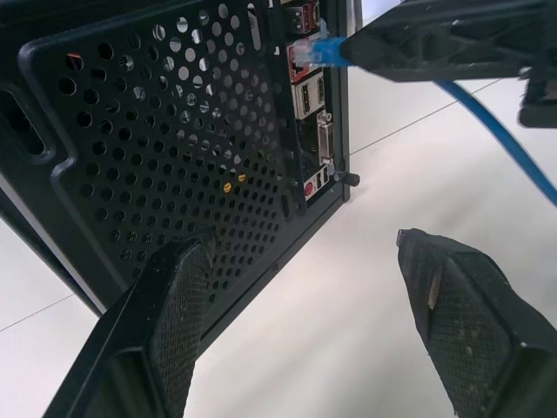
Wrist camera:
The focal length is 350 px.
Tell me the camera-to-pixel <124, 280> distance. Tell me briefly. About 5.4 inches from the camera.
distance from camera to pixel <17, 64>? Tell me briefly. Estimated at 3.6 inches.
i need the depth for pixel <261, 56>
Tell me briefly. Roughly 6.3 inches from the viewpoint.
